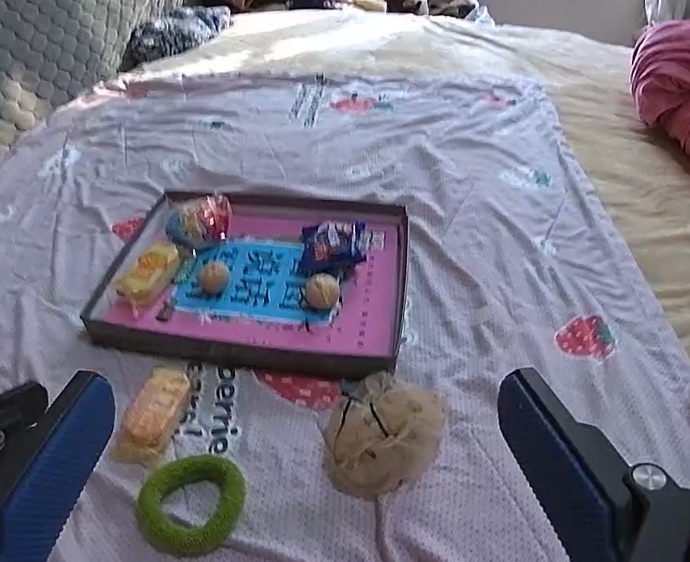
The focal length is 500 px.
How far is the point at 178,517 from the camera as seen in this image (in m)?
0.30

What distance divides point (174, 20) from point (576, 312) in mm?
1398

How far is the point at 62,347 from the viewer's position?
433 millimetres

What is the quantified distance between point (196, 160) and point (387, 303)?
0.39 meters

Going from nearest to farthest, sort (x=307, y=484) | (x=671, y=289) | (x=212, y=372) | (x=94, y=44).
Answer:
(x=307, y=484)
(x=212, y=372)
(x=671, y=289)
(x=94, y=44)

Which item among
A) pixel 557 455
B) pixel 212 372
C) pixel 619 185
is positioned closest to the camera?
pixel 557 455

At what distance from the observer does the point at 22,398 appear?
6.42 inches

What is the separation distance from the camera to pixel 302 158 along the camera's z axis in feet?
2.27

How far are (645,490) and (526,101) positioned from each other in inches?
36.70

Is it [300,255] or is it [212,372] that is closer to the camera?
[212,372]

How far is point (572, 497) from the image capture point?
8.3 cm

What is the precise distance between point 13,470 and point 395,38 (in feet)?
4.67

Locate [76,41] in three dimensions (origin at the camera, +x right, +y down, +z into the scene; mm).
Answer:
(-664, -586, 993)

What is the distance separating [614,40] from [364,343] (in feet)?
9.55

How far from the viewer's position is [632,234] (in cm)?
57.7

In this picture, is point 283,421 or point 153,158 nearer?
point 283,421

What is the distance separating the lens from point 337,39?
127.0 centimetres

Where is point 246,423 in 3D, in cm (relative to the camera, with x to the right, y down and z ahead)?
(-7.8, 11.7, 38.5)

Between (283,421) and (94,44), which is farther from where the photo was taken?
(94,44)

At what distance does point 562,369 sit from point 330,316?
225 millimetres

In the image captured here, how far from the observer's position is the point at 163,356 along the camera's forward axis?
0.44 meters

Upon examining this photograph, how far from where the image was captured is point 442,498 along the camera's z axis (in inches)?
12.88

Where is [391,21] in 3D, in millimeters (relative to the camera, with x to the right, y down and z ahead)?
(165, -843, 1459)
